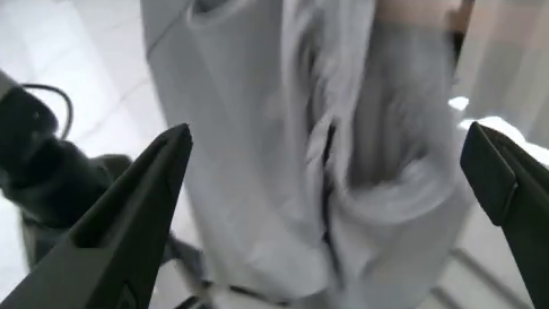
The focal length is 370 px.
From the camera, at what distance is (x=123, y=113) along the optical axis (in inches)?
67.02

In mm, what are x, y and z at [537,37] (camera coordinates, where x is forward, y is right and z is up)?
(1141, 886, 392)

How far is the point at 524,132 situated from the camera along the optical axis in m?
1.336

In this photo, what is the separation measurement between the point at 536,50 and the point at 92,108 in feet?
6.068

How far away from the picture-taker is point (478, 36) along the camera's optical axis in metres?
1.288

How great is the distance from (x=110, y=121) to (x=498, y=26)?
5.335 ft

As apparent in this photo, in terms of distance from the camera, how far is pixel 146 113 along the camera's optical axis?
168.8cm

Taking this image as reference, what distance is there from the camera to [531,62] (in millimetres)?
1195

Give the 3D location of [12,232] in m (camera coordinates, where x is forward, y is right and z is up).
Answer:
(1.290, -0.886, -0.264)

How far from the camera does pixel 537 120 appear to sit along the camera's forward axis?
4.160 feet

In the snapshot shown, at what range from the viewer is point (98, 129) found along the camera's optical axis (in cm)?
164.6

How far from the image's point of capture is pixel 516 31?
1.183 m

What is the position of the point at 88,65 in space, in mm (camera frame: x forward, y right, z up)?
(2009, -1000, 484)

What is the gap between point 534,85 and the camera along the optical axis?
1.221m
